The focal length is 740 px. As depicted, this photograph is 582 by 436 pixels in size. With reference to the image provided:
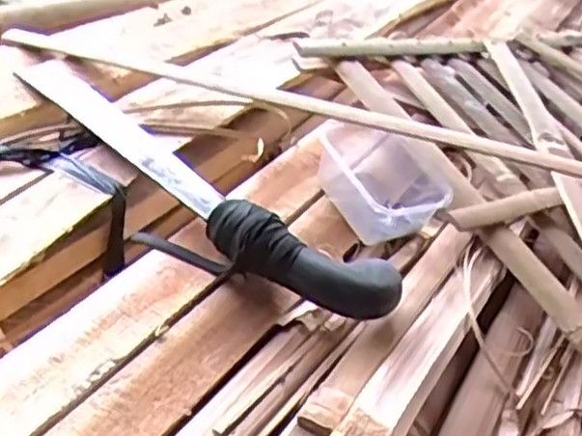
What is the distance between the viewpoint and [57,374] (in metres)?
0.430

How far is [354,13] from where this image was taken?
939 millimetres

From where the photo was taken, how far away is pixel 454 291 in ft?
1.778

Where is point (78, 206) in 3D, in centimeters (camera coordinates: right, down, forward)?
(-15.4, -0.8, 53.1)

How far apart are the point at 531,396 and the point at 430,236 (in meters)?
0.151

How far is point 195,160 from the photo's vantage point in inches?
25.85

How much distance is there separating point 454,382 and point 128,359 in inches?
8.70

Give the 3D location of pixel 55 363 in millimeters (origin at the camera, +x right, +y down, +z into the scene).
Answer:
(-140, 86, 435)

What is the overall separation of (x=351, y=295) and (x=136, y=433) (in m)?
0.162

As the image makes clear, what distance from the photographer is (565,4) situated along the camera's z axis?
1.042 m

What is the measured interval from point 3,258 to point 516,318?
1.215ft

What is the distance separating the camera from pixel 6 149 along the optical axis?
56.5 centimetres

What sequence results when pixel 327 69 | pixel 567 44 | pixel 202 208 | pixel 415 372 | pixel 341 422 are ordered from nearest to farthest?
pixel 341 422 < pixel 415 372 < pixel 202 208 < pixel 327 69 < pixel 567 44

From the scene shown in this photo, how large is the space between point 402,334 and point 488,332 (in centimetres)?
7.3

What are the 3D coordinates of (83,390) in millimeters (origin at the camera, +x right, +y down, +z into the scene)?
(-121, 101, 427)

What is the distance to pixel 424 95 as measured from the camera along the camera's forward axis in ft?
2.422

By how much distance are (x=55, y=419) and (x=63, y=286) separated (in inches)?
6.55

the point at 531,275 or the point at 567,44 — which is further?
the point at 567,44

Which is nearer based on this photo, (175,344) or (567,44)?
(175,344)

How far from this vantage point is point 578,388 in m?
0.526

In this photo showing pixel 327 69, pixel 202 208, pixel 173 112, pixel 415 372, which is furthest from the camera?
pixel 327 69

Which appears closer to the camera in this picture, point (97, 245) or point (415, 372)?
point (415, 372)

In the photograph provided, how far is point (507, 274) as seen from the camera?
57.6 centimetres
